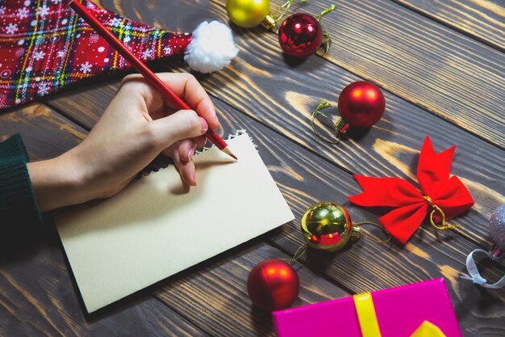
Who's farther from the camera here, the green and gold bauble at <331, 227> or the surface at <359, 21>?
the surface at <359, 21>

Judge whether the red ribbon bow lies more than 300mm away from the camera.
yes

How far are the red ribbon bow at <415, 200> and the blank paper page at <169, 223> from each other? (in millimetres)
approximately 158mm

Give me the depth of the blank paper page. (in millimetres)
approximately 479mm

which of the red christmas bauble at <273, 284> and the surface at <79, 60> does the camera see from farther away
the surface at <79, 60>

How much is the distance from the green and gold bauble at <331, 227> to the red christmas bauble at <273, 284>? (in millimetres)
approximately 49mm

